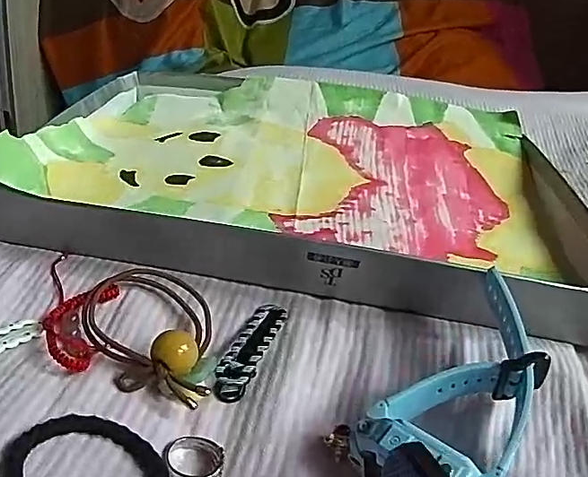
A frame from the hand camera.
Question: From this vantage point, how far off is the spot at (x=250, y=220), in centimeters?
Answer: 31

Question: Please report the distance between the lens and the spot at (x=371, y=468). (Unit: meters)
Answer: 0.18

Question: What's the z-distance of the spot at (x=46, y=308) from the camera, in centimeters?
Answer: 23

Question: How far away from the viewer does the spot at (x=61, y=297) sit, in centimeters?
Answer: 23

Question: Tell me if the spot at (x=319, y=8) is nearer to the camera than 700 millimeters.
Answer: No.

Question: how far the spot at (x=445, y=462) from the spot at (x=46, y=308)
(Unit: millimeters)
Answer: 177

